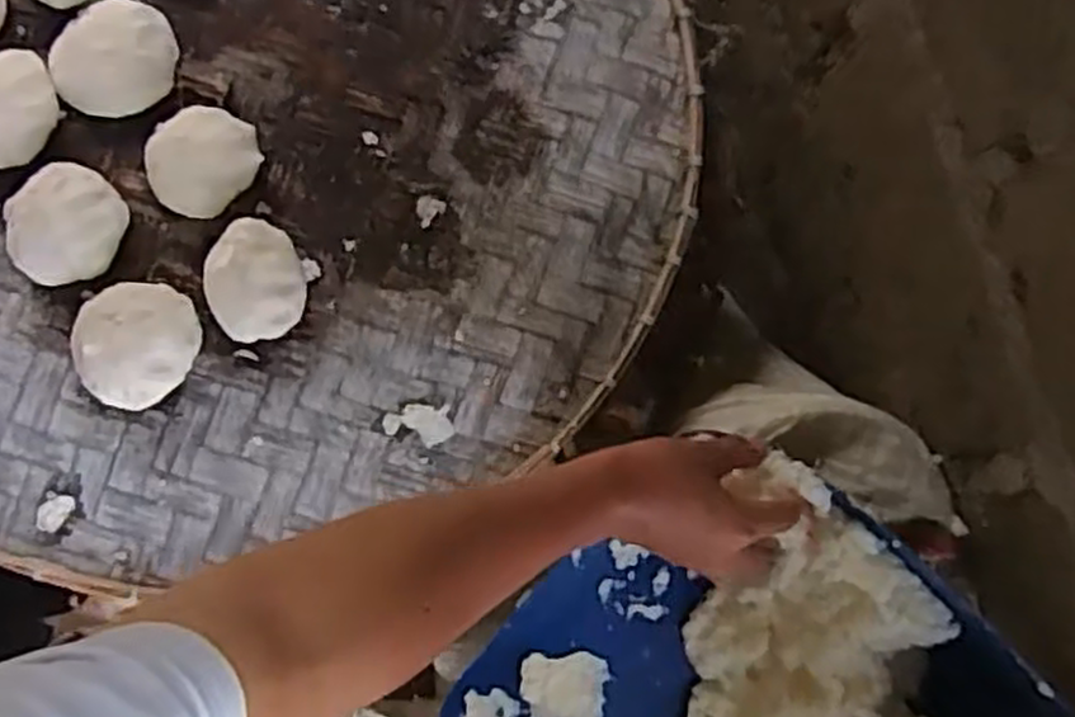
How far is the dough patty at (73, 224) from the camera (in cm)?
68.7
